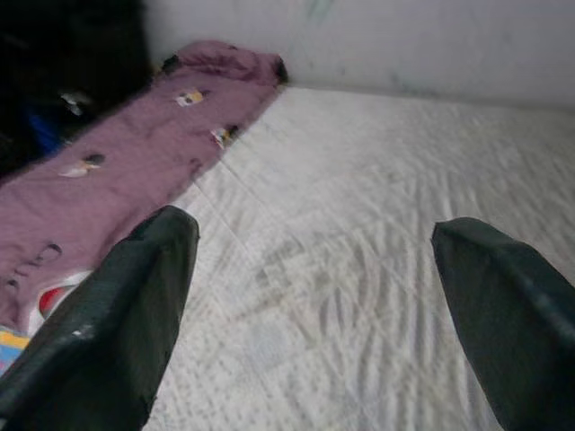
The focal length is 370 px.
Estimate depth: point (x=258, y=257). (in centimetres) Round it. 69 centimetres.
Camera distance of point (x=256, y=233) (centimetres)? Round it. 74 centimetres.
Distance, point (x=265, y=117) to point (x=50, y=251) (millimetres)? 733 millimetres.
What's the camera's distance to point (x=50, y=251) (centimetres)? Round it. 68 centimetres.
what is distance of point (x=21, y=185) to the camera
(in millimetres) 877 millimetres.
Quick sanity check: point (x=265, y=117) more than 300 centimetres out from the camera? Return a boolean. False
